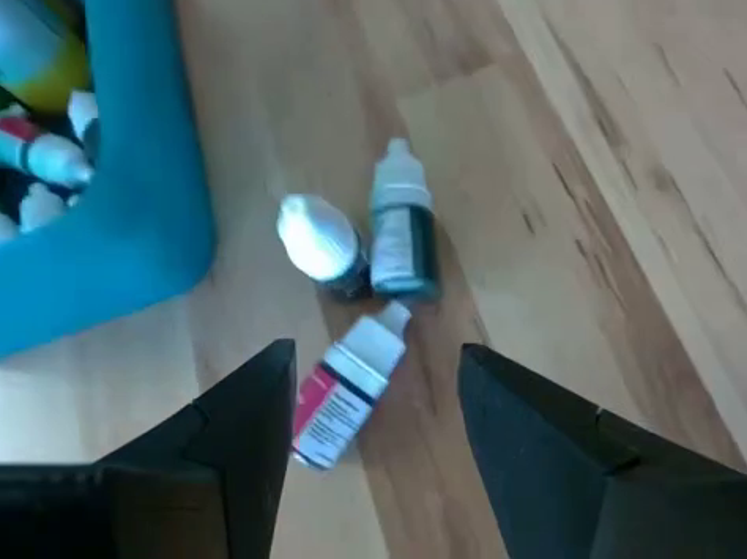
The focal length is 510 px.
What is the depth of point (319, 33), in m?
0.188
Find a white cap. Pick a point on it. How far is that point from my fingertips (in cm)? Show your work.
Where the fingertips would meet: pixel (388, 369), depth ≈ 11.0 cm
White cap: pixel (317, 243), depth ≈ 12.6 cm
Forward = object depth − fingertip depth = 12.6 − 11.0 = 1.6 cm
Right of the fingertips ≈ -1.6 cm
Down from the fingertips ≈ -2.8 cm
Distance = √(forward² + right² + down²) = √(1.6² + (-1.6)² + (-2.8)²) = 3.6 cm
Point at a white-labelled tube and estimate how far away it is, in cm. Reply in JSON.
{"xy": [341, 403], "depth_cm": 12.9}
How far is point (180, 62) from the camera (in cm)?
19.7
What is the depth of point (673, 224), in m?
0.136
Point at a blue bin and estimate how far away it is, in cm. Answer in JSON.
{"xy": [133, 229], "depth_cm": 13.7}
